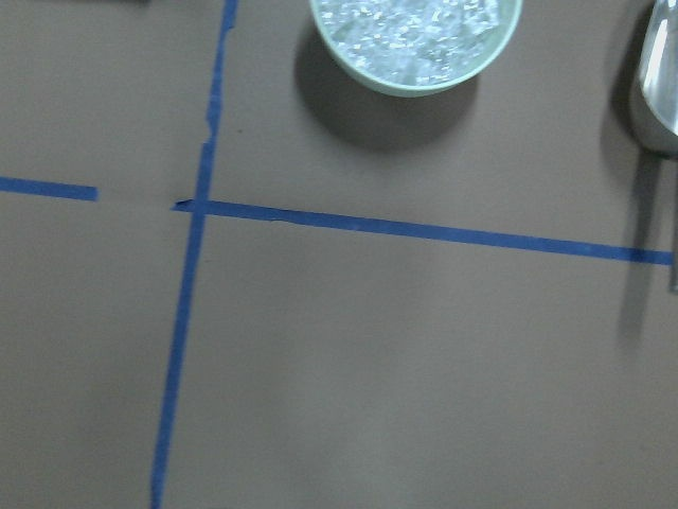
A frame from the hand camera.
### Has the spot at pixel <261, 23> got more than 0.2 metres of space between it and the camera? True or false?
True

